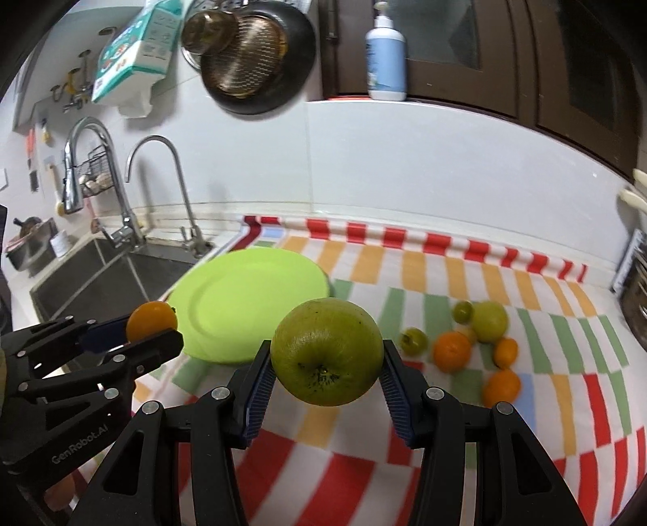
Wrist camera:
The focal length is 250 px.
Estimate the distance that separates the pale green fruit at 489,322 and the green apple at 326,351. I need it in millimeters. ~222 mm.
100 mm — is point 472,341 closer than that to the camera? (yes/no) No.
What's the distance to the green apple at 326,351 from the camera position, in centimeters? ~9.1 cm.
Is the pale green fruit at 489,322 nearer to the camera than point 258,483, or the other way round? Point 258,483.
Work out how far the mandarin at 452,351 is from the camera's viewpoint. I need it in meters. ~0.209 m.
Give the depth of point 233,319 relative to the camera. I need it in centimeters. ~29.0 cm.
